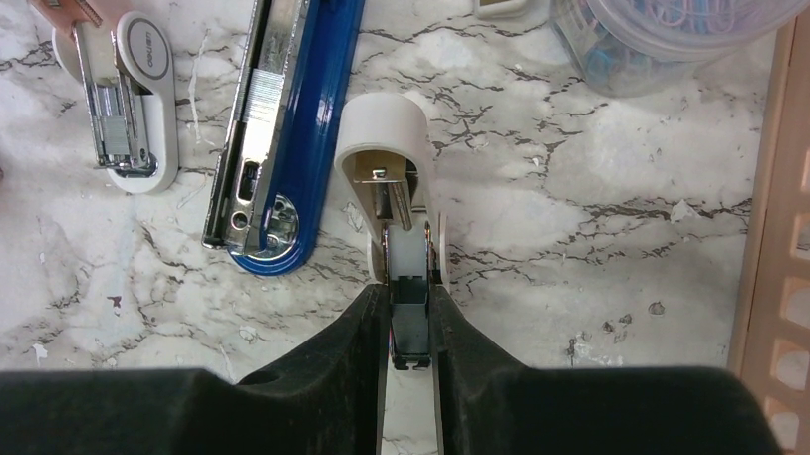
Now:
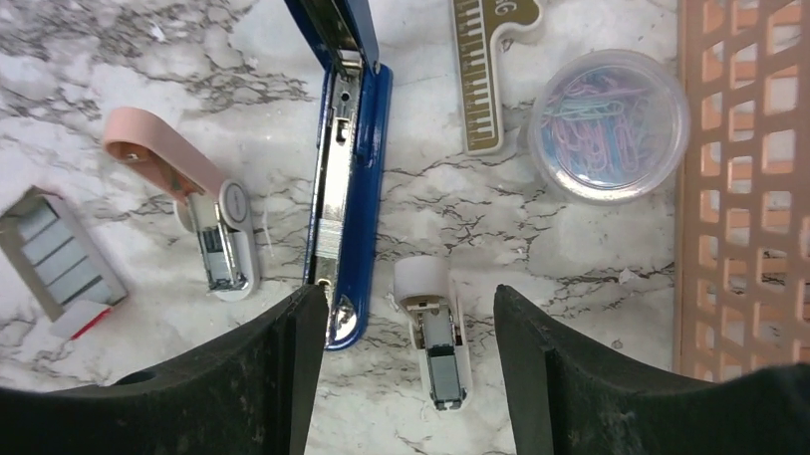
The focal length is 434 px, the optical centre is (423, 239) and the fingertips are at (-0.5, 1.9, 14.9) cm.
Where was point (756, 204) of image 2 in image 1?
out of view
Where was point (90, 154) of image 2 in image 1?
out of view
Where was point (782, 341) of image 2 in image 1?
out of view
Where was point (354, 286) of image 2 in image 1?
[300, 187]
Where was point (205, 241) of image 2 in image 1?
[101, 100]
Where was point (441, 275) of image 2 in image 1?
[413, 128]
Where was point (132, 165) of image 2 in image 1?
out of view
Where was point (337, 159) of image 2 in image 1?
out of view
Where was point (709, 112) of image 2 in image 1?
out of view
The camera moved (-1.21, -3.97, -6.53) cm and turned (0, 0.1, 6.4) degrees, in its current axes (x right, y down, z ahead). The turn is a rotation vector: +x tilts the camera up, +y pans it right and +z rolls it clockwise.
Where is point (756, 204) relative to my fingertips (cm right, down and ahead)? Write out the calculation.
Match in image 1: out of view, so can't triangulate
Depth by eye ≈ 15.9 cm
Right of the camera ≈ 12.4 cm
Down from the camera ≈ -1.3 cm
Offset = (right, down, depth) - fingertips = (12.4, -1.3, 15.9) - (-0.5, 1.9, 14.9) = (12.9, -3.2, 1.0) cm
Between the fingers? no
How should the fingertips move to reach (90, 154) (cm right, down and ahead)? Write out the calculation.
Match in image 1: out of view, so can't triangulate
Depth by eye ≈ 24.2 cm
Right of the camera ≈ -18.9 cm
Down from the camera ≈ -4.8 cm
Offset = (right, down, depth) - fingertips = (-18.9, -4.8, 24.2) - (-0.5, 1.9, 14.9) = (-18.4, -6.7, 9.3) cm
Between the fingers? no
